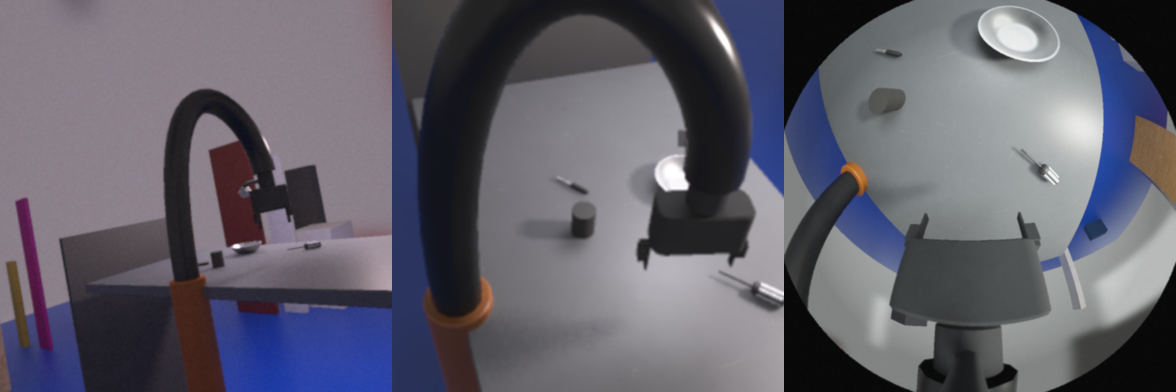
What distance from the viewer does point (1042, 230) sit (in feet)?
1.085

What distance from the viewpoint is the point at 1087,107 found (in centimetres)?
12.8

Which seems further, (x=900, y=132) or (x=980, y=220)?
(x=980, y=220)

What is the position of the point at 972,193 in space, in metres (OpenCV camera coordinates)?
(-0.014, -0.005, 0.245)

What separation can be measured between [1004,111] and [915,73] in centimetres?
14.6

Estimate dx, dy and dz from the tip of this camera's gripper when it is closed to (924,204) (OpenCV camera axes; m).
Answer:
(-0.112, -0.006, 0.115)

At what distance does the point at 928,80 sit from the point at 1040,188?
10.69 inches

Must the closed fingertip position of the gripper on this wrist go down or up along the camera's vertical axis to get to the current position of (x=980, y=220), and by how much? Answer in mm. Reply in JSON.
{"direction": "down", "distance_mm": 33}

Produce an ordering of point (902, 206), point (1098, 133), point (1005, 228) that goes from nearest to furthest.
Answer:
point (1098, 133) < point (902, 206) < point (1005, 228)

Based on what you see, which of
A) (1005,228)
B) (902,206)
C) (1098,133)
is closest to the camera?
(1098,133)

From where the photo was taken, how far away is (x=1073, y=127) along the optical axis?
0.157 meters

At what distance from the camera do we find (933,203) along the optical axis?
0.854 ft

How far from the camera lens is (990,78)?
12.2 centimetres

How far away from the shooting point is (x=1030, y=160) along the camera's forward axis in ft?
0.662

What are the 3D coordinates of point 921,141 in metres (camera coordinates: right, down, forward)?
(-0.093, -0.087, 0.178)

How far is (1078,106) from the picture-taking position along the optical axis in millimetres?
131

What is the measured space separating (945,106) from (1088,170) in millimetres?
301

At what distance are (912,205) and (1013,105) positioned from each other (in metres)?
0.277

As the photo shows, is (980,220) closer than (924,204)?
No

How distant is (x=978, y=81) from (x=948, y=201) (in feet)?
0.725

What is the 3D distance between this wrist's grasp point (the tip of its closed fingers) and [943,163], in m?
0.109

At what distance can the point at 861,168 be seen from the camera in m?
0.196

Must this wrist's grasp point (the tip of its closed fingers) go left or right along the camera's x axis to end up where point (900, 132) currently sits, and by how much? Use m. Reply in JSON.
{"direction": "left", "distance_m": 0.120}

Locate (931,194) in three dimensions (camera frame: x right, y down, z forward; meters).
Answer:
(-0.096, -0.002, 0.246)

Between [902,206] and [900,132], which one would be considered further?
[902,206]

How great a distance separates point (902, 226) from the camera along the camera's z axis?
31.7 cm

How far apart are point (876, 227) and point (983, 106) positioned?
251.3cm
